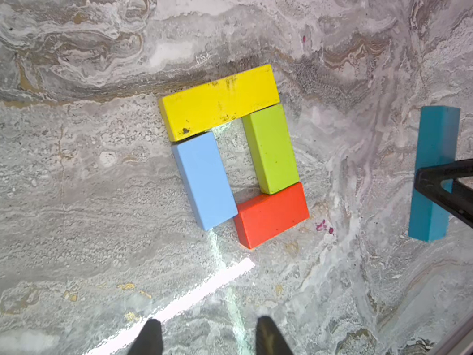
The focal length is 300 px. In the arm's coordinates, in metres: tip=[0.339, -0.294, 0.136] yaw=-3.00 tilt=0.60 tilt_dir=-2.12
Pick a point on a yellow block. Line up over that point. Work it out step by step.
Yellow block: at (196, 110)
Where the gripper would land: (138, 237)
Error right in the image: about 0.038 m
Error up in the image: about 0.081 m
Image right, in the arm's axes = (cos(yaw), sin(yaw)) = (cos(-3.00), sin(-3.00)) = (-0.990, -0.141)
Image up, in the arm's axes = (-sin(yaw), cos(yaw)) = (0.141, -0.990)
Move = error right * image right + error up * image up = 0.038 * (-0.990, -0.141) + 0.081 * (0.141, -0.990) = (-0.026, -0.086) m
Goal = tip + move = (0.339, -0.294) + (-0.026, -0.086) = (0.313, -0.380) m
Distance to move = sqrt((-0.026)^2 + (-0.086)^2) = 0.090 m
Lined up to begin with (within 0.02 m)? 0.090 >= 0.02, so no
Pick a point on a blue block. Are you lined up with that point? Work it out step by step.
Blue block: at (196, 152)
Where the gripper would land: (138, 237)
Error right in the image: about 0.038 m
Error up in the image: about 0.054 m
Image right, in the arm's axes = (cos(yaw), sin(yaw)) = (cos(-3.00), sin(-3.00)) = (-0.990, -0.141)
Image up, in the arm's axes = (-sin(yaw), cos(yaw)) = (0.141, -0.990)
Move = error right * image right + error up * image up = 0.038 * (-0.990, -0.141) + 0.054 * (0.141, -0.990) = (-0.030, -0.059) m
Goal = tip + move = (0.339, -0.294) + (-0.030, -0.059) = (0.309, -0.353) m
Distance to move = sqrt((-0.030)^2 + (-0.059)^2) = 0.066 m
Lined up (within 0.02 m)? 0.066 >= 0.02, so no
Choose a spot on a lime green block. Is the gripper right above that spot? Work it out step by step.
Lime green block: at (265, 126)
Where the gripper would land: (138, 237)
Error right in the image: about 0.093 m
Error up in the image: about 0.072 m
Image right, in the arm's axes = (cos(yaw), sin(yaw)) = (cos(-3.00), sin(-3.00)) = (-0.990, -0.141)
Image up, in the arm's axes = (-sin(yaw), cos(yaw)) = (0.141, -0.990)
Move = error right * image right + error up * image up = 0.093 * (-0.990, -0.141) + 0.072 * (0.141, -0.990) = (-0.082, -0.084) m
Goal = tip + move = (0.339, -0.294) + (-0.082, -0.084) = (0.257, -0.378) m
Distance to move = sqrt((-0.082)^2 + (-0.084)^2) = 0.117 m
Lined up (within 0.02 m)? 0.117 >= 0.02, so no
